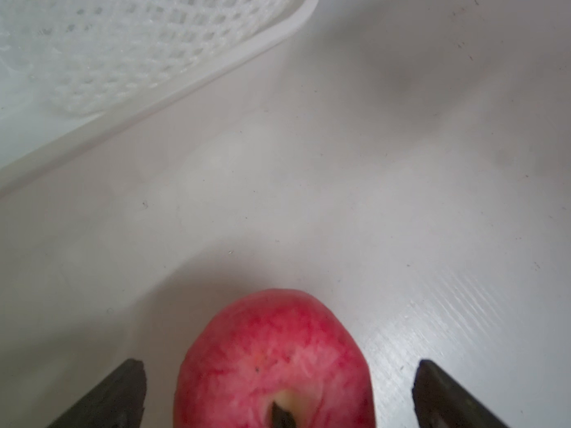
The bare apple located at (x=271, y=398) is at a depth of 79 mm.
